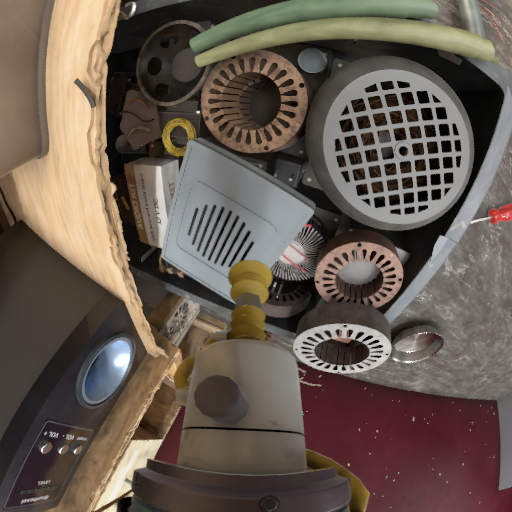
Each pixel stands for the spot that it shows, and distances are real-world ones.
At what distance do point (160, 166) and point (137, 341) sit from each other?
207 mm

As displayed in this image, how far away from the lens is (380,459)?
1.375 ft

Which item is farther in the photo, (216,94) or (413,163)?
(216,94)

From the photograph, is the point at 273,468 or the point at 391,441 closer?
the point at 273,468

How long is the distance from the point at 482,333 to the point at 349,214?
0.644 meters

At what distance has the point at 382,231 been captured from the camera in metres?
0.232

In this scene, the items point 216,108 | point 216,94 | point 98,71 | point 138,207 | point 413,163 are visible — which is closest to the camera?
point 98,71

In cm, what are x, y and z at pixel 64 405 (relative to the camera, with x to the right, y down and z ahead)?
(-17.0, 13.2, 10.9)

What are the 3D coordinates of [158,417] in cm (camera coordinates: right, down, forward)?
(-25.1, 41.6, 42.1)

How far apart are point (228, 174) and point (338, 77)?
0.116m

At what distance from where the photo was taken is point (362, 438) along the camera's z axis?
48.4cm

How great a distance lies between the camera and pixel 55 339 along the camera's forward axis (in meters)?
0.127

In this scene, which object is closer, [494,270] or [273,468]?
[273,468]

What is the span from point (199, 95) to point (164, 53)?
72mm

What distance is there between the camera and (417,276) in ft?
0.618

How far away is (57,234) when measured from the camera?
0.542 ft

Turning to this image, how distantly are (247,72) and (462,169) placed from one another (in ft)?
0.658

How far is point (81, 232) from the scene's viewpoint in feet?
0.459

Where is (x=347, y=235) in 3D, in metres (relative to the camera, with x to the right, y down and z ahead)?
(0.095, -0.021, 0.215)

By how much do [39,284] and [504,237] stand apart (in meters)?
0.719

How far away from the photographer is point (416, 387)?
0.601 metres

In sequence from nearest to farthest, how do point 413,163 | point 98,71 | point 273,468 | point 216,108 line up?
point 273,468, point 98,71, point 413,163, point 216,108

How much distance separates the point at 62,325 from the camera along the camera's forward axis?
0.454ft
